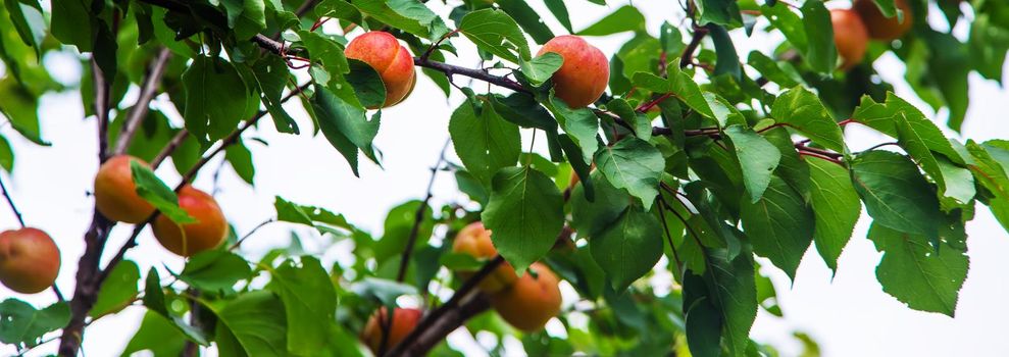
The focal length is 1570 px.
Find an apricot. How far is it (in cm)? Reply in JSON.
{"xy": [386, 63], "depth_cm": 101.2}
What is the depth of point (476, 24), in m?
1.003
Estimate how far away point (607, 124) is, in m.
1.053
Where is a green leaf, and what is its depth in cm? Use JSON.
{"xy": [831, 208], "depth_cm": 106.1}
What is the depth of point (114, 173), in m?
1.293
